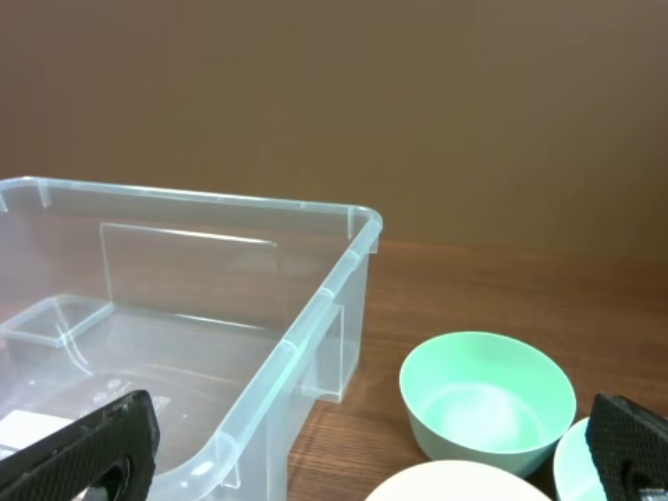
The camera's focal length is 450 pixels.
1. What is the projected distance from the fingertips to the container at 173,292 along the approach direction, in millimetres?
Approximately 318 millimetres.
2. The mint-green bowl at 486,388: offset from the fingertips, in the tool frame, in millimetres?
Shift 81 millimetres right, 182 millimetres down and 213 millimetres forward.
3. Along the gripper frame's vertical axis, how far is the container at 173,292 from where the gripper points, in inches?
The gripper's vertical error to the container at 173,292, expressed in its own frame, is 6.1 inches down.
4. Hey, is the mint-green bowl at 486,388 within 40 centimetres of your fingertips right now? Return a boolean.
True
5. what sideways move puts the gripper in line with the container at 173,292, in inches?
About 8.4 inches left.
